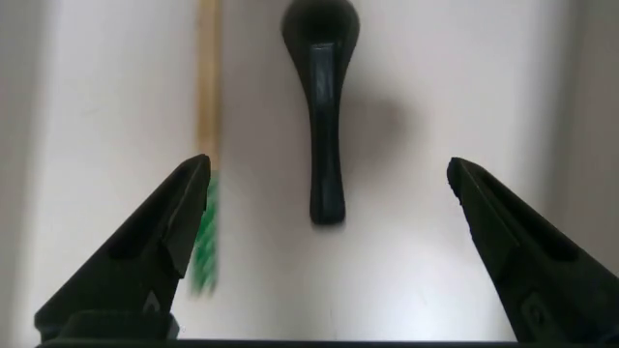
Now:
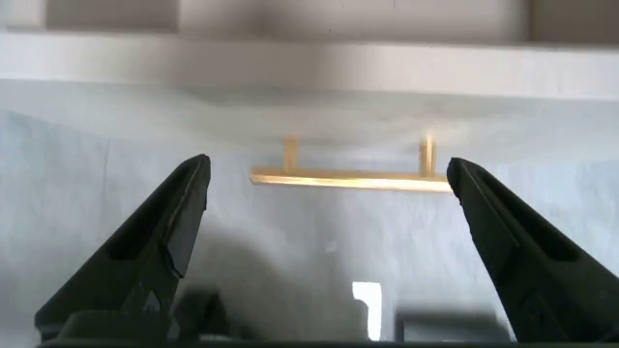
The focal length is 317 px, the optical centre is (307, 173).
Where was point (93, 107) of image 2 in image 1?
out of view
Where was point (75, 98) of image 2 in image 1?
out of view
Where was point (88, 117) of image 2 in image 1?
out of view
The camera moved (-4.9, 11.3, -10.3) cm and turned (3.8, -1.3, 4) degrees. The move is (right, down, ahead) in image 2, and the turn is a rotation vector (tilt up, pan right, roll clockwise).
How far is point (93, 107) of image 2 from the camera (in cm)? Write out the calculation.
In image 1: out of view, so can't triangulate
Estimated depth ≈ 16.5 cm
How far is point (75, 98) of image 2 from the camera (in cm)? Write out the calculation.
In image 1: out of view, so can't triangulate
Estimated depth ≈ 15.1 cm
